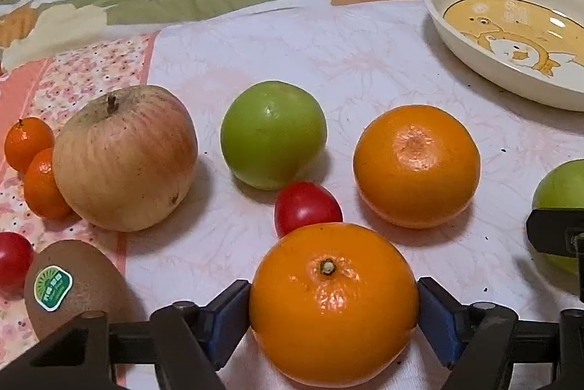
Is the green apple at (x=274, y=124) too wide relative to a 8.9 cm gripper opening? no
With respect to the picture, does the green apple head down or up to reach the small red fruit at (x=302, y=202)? down
